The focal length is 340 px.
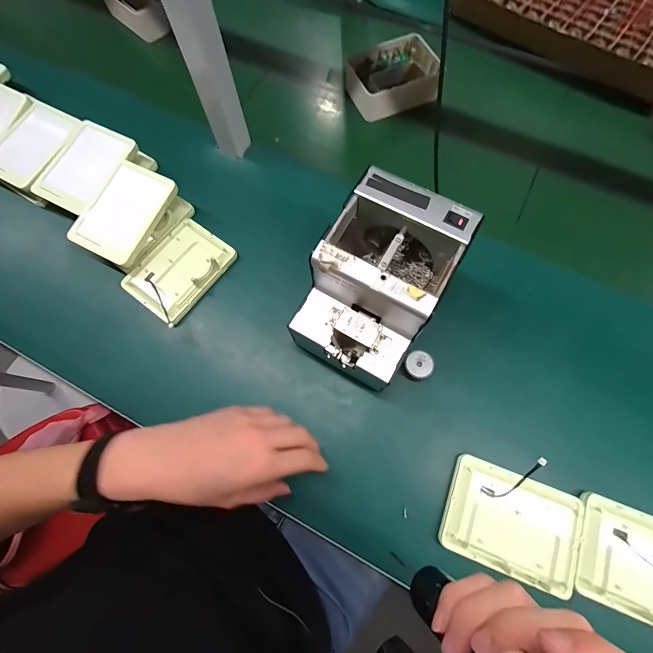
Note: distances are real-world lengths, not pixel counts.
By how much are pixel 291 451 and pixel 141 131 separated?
1024 millimetres

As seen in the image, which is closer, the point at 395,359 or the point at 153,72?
the point at 395,359

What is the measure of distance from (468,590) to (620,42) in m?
0.806

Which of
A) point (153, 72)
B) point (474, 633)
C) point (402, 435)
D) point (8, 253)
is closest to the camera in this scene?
point (474, 633)

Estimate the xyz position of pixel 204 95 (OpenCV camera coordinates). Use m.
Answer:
(-0.164, -0.312, 0.456)

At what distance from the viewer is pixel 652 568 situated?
1.110 ft

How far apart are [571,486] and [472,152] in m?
0.492

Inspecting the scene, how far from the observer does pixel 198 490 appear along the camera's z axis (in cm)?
28.6

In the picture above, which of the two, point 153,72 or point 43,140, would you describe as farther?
point 153,72

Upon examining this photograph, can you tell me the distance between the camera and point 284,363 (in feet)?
1.416

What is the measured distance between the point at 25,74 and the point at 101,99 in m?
0.205

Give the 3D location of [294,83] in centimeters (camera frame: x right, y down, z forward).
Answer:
(-6.6, -49.8, 69.0)

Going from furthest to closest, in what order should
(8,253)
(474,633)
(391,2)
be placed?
(391,2) → (8,253) → (474,633)

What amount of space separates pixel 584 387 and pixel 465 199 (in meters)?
0.309

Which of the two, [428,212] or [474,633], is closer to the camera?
[474,633]

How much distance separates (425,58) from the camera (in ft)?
1.875

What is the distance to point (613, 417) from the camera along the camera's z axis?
1.343ft

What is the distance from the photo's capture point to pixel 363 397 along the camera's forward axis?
0.422 meters

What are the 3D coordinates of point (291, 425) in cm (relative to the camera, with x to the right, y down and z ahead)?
(-3.7, 10.3, 35.1)

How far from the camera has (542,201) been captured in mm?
506

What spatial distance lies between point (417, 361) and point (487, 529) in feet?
0.624

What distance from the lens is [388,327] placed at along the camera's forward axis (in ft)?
1.197

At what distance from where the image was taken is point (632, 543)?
1.140 ft
